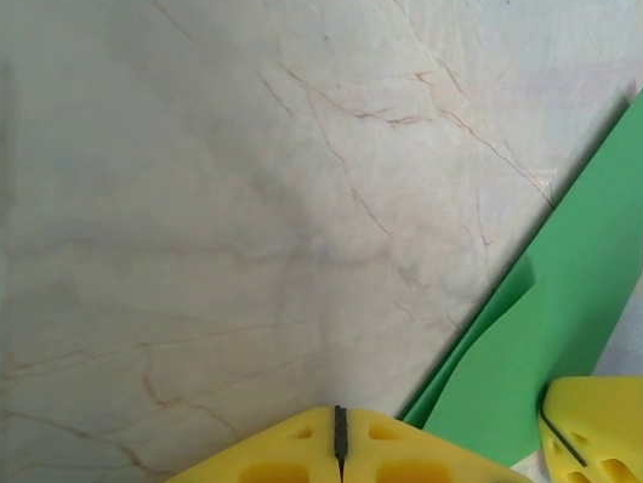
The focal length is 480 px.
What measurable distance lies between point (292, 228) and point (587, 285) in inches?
5.70

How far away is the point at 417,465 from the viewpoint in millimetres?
69

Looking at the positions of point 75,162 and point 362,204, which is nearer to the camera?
point 75,162

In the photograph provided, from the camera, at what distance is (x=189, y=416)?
73mm

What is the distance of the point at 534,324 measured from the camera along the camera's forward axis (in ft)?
0.491

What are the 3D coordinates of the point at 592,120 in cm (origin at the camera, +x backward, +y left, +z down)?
(-15.9, -9.2, -4.1)

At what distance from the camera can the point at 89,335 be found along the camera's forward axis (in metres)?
0.062

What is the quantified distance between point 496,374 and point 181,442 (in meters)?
0.098

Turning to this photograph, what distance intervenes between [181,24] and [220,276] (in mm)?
35

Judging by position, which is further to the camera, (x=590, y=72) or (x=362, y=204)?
(x=590, y=72)

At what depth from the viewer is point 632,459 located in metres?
0.134

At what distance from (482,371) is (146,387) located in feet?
0.315

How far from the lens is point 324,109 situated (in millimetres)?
82

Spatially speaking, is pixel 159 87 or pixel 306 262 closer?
pixel 159 87

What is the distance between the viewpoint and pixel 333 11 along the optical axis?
8.0 cm

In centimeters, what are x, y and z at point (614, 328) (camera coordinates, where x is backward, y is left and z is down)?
(-20.8, -13.2, 3.9)

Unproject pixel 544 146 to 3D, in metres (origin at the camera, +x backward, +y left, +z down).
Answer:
(-0.138, -0.065, -0.028)

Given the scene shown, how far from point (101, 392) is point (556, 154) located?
13.8 centimetres

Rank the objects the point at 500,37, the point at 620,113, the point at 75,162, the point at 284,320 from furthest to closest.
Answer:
the point at 620,113 → the point at 500,37 → the point at 284,320 → the point at 75,162

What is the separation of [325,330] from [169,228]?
0.120 ft

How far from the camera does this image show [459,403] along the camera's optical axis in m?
0.125

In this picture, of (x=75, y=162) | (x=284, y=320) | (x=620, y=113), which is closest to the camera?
(x=75, y=162)

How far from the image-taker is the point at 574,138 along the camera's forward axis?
15.2 cm
